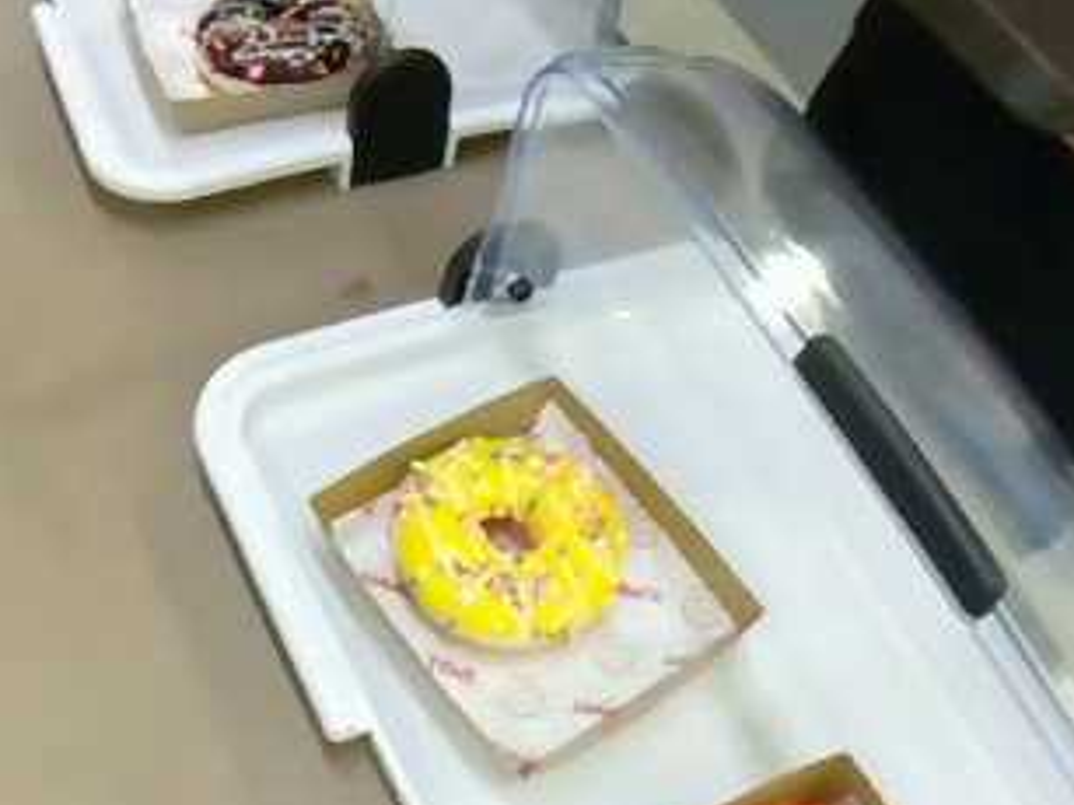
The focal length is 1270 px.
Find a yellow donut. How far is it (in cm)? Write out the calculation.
Location: (502, 523)
Endpoints: (393, 542), (624, 542)
Size in pixels = 624 - 393 = 231 px
Actual size: about 9.5 cm
Depth = focal length * actual size / size in pixels = 1270 * 9.5 / 231 = 52.2 cm
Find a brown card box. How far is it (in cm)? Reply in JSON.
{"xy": [837, 778], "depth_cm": 48.1}
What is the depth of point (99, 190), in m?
0.597
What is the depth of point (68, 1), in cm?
64.6
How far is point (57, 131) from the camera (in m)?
0.613
